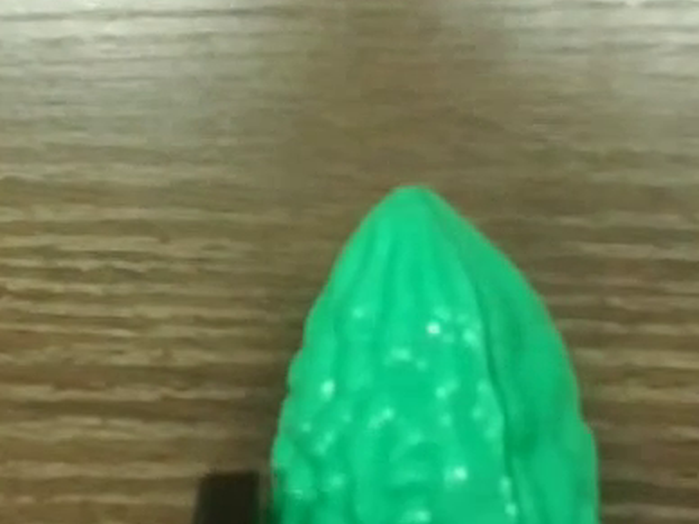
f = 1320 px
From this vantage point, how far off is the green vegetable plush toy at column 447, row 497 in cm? around 15.4 cm
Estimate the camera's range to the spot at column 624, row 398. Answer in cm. around 19.8 cm
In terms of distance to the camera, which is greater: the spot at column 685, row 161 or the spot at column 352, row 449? the spot at column 685, row 161
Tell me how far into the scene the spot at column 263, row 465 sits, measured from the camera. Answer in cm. around 20.0 cm
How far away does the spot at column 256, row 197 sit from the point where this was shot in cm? around 20.3 cm
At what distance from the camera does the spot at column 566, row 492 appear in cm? around 16.1 cm
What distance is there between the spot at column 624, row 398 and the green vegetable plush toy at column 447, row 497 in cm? around 5.3 cm
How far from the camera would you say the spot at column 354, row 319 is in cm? around 16.6 cm
